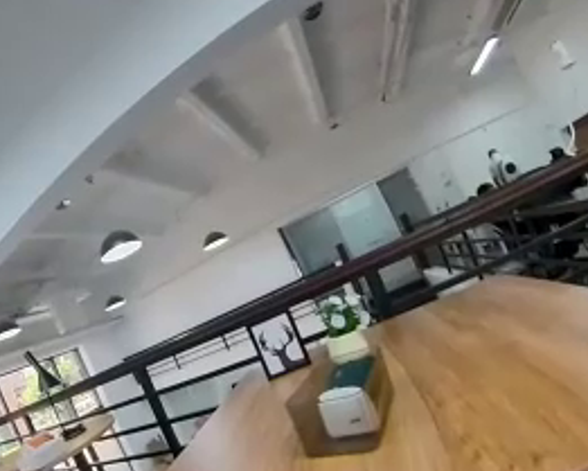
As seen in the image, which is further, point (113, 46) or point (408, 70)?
point (408, 70)

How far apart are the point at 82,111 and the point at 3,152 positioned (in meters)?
0.792

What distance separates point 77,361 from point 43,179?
566.5 centimetres

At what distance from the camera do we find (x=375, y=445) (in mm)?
485

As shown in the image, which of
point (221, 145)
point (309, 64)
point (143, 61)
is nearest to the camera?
point (143, 61)

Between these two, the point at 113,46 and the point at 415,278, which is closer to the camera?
the point at 113,46

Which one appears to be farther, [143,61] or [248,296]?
[248,296]

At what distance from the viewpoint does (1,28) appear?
65.78 inches

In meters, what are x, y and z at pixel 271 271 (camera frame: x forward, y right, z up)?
(6.675, -0.409, -0.672)

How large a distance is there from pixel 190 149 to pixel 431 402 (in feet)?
17.513

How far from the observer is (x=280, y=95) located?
540.7cm

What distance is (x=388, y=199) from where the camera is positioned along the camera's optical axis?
6376mm

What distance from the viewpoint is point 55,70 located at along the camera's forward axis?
1783 mm

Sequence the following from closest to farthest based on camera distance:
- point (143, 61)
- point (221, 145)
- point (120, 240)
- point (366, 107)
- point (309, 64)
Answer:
point (143, 61), point (120, 240), point (309, 64), point (221, 145), point (366, 107)

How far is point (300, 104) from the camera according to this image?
5919mm

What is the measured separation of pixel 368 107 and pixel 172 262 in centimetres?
474.3

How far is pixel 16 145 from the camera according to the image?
180.5 centimetres

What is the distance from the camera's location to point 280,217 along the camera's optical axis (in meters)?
6.590

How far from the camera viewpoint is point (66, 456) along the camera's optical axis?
3.136 feet

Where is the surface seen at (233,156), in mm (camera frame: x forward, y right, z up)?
(6296, -1024, 1432)

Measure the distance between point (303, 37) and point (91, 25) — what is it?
2814 millimetres

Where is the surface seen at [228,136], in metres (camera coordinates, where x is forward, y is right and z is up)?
(5.432, -0.937, 1.559)

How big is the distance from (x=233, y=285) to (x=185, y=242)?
1313 millimetres
